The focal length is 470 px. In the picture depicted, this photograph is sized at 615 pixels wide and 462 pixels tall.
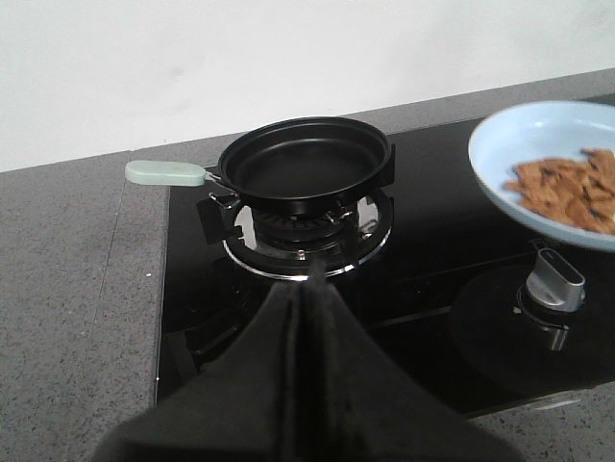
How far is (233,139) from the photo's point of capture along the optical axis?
2.312 feet

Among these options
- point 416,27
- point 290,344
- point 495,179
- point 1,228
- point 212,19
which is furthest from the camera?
point 416,27

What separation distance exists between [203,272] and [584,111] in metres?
0.38

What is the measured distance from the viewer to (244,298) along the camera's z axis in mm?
419

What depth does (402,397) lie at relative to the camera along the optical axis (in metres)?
0.07

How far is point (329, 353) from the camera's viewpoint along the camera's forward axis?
84 mm

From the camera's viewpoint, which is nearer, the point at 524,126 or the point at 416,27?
the point at 524,126

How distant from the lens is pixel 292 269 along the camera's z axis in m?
0.42

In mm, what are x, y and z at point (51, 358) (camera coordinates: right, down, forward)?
(-209, 121, 387)

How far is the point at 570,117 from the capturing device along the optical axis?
16.66 inches

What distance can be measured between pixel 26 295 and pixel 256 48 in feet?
1.37

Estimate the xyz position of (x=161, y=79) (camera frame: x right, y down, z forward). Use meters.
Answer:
(-0.202, -0.180, 0.654)

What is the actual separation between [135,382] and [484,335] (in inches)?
10.58

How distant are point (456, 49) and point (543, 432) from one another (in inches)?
22.81

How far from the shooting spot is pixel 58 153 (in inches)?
26.78

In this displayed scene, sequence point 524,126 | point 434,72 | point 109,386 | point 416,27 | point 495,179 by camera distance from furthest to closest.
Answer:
point 434,72 → point 416,27 → point 524,126 → point 495,179 → point 109,386

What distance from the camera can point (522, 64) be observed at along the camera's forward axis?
0.76 metres

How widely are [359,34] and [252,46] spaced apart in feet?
0.51

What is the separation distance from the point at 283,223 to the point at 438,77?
437 mm

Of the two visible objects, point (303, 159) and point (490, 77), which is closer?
point (303, 159)

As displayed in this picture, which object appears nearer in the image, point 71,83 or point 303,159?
point 303,159

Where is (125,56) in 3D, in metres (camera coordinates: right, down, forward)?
(-0.242, -0.202, 0.627)

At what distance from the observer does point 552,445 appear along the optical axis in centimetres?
29.3
